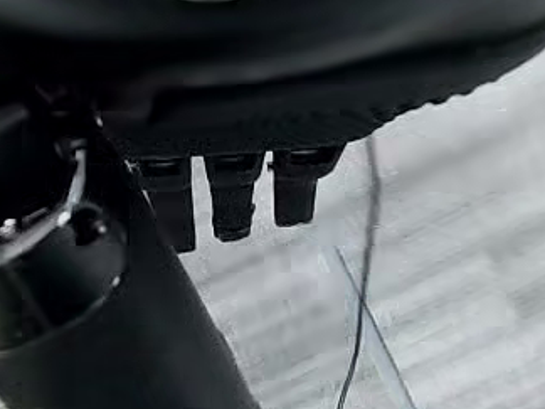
Question: Find the real distance, not the image one, between the spot at <530, 403> and the spot at <384, 260>.
Options: 56 mm | 234 mm | 115 mm | 28 mm
Answer: 234 mm

Question: How far into the scene is the spot at <115, 145>, counting from the camera?
Options: 33 mm | 131 mm | 66 mm | 260 mm
Answer: 66 mm

Question: distance camera the spot at <0, 226>
Options: 56 mm | 81 mm
Answer: 56 mm

Question: Estimate how far from the lens the spot at <530, 403> is.
Options: 631 mm | 963 mm | 1470 mm | 2244 mm
Answer: 631 mm

Question: From this vantage point, how far off is the spot at <384, 260>?
Options: 300 mm | 645 mm | 139 mm
Answer: 645 mm

Question: Between the spot at <248, 327> and the spot at <103, 147>, which is further from where the shot was taken?
Options: the spot at <103, 147> | the spot at <248, 327>
Answer: the spot at <248, 327>

Question: please estimate depth for the spot at <375, 281>
Options: 146 mm | 637 mm | 1331 mm | 305 mm
Answer: 637 mm

